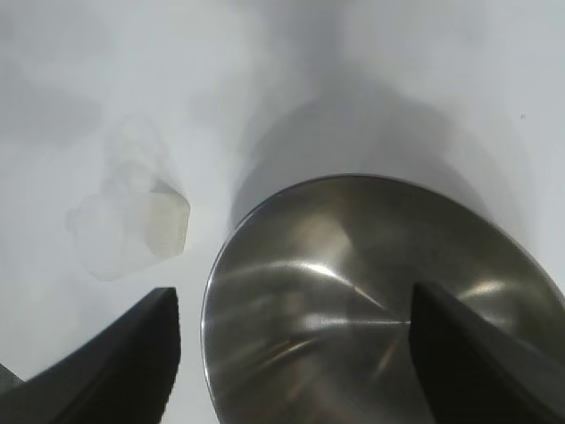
Which is closer to the camera if you compare the spot at (160, 99) and the spot at (7, 228)?
(A) the spot at (160, 99)
(B) the spot at (7, 228)
(A)
Check whether the spot at (344, 67) lies at a greater depth than the spot at (107, 128).
(A) No
(B) Yes
(A)
Depth of the spot at (135, 34) from the viewer?
(A) 408 mm
(B) 285 mm
(C) 199 mm
(D) 585 mm
(A)
Please report the distance between the lens and the spot at (320, 89).
(A) 333 mm
(B) 507 mm
(A)
How far is the spot at (107, 298) from me, looking through this camera?
(A) 722 mm
(B) 430 mm
(B)
Give an estimate of the distance between the spot at (7, 228) and the spot at (107, 128).
(A) 171 mm
(B) 264 mm
(A)
